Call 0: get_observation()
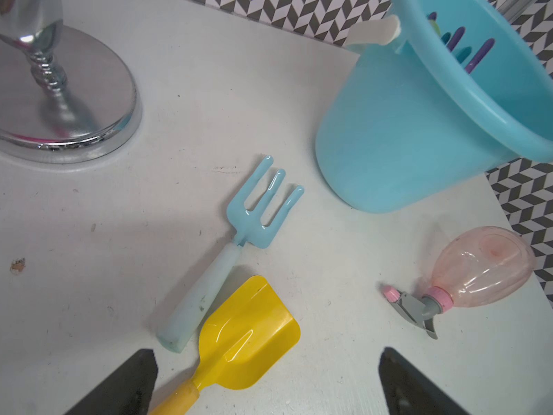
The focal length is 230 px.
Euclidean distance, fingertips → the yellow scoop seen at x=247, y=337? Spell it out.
Five inches.
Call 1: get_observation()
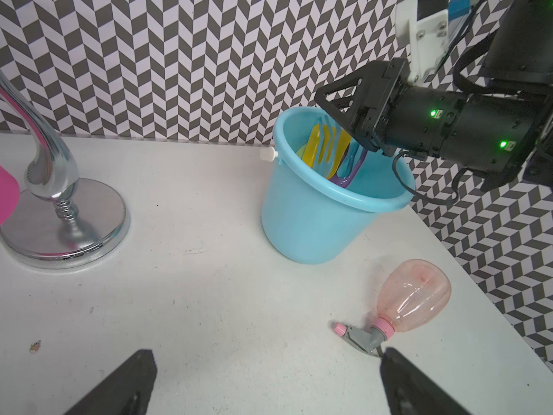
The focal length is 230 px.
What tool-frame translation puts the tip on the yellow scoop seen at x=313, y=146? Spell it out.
Four inches to the right; zero inches up; fourteen inches forward.
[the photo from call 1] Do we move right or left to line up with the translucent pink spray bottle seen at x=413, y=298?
Right.
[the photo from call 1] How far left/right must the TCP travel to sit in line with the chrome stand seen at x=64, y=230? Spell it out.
Ten inches to the left.
